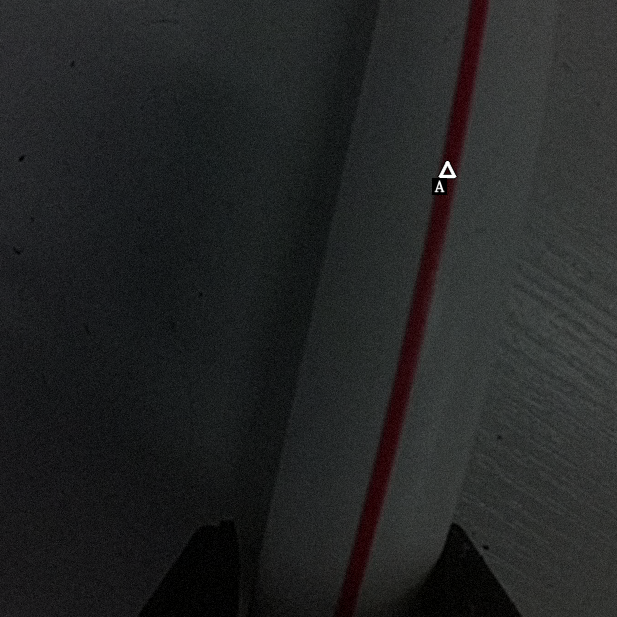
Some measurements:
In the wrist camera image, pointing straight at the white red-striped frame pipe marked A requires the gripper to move up.
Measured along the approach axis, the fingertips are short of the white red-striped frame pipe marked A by one inch.
